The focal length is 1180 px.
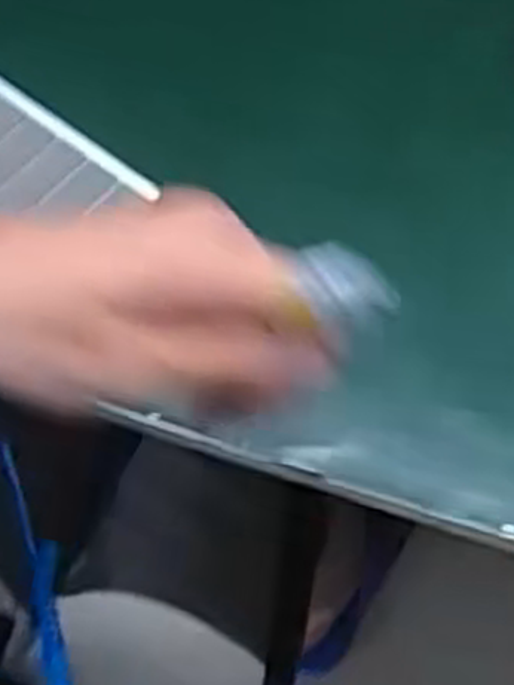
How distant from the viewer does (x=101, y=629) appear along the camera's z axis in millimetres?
643

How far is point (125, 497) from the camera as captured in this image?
66.4 cm

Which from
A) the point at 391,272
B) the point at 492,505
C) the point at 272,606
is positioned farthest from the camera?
the point at 272,606

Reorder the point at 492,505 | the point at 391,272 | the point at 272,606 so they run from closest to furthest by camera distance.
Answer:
1. the point at 492,505
2. the point at 391,272
3. the point at 272,606

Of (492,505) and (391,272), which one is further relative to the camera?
(391,272)

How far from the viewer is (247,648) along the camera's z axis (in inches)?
25.31

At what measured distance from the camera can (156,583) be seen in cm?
65.6

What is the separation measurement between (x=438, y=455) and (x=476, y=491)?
0.02 m

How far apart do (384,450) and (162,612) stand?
222mm

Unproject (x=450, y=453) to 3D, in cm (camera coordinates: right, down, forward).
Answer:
(7.7, 4.4, 47.0)

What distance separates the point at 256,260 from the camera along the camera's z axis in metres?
0.34

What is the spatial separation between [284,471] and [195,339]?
0.541 ft

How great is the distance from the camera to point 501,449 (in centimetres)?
46.8

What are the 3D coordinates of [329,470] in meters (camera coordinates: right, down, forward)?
(0.030, 0.051, 0.482)

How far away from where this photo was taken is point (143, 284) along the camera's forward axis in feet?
1.11

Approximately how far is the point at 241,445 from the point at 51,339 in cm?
16.2

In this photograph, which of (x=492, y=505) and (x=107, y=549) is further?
(x=107, y=549)

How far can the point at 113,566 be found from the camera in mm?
659

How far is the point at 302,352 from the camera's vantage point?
333 mm

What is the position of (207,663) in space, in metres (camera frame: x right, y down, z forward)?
(-0.024, 0.164, 0.635)

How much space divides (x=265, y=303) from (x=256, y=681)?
1.153ft

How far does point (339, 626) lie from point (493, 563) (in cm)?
18.2
